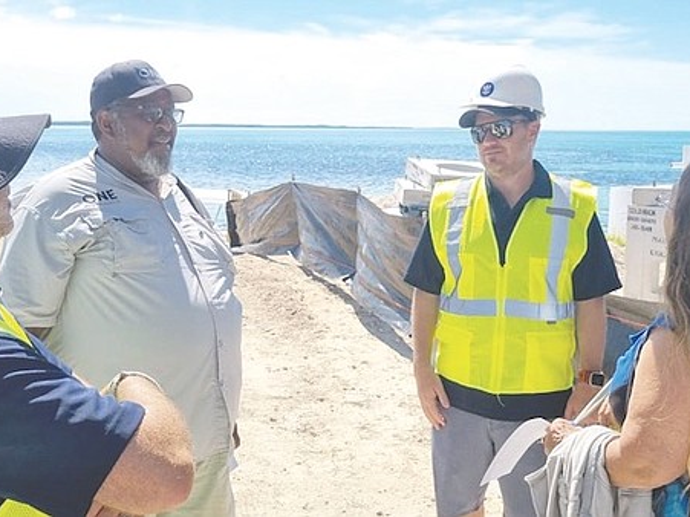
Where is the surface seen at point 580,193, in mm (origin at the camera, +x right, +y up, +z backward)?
(937, 259, -3194)

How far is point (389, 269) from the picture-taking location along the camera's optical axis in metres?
8.60

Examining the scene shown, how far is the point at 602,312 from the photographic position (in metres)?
3.13

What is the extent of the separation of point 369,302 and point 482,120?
18.4 feet

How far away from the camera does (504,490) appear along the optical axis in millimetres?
3151

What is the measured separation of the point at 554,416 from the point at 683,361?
1319 mm

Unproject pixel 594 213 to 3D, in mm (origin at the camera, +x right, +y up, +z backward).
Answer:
(982, 178, -3164)

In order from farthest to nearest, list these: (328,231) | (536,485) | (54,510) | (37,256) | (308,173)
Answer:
(308,173)
(328,231)
(37,256)
(536,485)
(54,510)

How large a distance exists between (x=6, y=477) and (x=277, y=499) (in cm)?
375

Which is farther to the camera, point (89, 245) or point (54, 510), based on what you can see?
point (89, 245)

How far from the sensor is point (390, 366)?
277 inches

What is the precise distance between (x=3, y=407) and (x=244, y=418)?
16.0ft

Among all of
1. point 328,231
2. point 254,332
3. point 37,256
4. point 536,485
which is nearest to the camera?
point 536,485

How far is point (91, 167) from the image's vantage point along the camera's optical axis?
295cm

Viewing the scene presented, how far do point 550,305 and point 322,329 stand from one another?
5.20m

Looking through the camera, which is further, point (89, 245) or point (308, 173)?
point (308, 173)

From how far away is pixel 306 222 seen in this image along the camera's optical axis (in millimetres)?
11660

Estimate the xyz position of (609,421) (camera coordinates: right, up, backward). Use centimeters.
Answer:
(74, -46, -225)

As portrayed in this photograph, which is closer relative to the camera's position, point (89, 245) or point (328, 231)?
point (89, 245)

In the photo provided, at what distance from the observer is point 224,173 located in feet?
214

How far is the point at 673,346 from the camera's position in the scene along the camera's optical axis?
1.92 metres

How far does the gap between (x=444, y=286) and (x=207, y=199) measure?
1709 cm

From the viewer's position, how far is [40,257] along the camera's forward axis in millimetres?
2735
